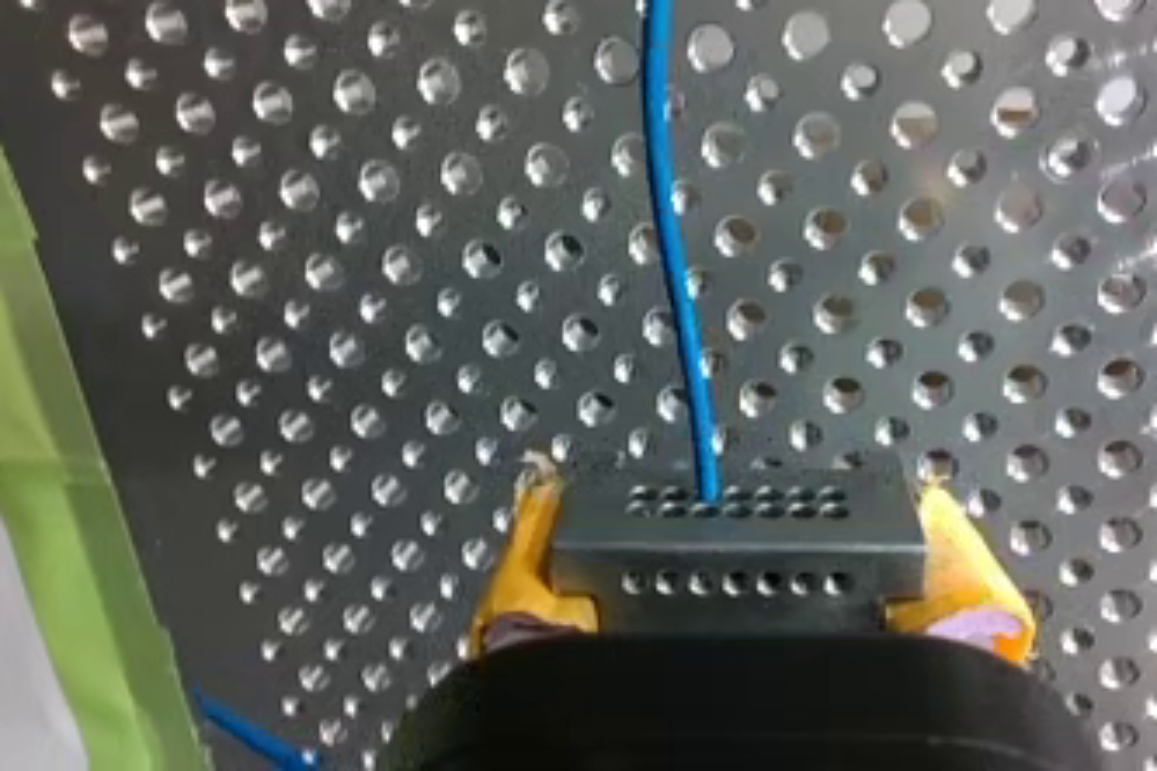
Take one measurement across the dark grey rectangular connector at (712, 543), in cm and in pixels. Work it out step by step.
Actual span ≈ 4.0 cm
Opposite edges: (554, 543), (922, 543)
Span in pixels = 922 - 554 = 368 px
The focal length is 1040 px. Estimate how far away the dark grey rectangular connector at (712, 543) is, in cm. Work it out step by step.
Distance = focal length * actual span / span in pixels = 1040 * 4.0 / 368 = 11.3 cm
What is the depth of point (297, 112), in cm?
23.5
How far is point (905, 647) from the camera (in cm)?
8.4
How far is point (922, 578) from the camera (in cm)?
11.3
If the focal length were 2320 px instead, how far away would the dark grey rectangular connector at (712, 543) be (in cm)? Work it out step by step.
Distance = focal length * actual span / span in pixels = 2320 * 4.0 / 368 = 25.2 cm
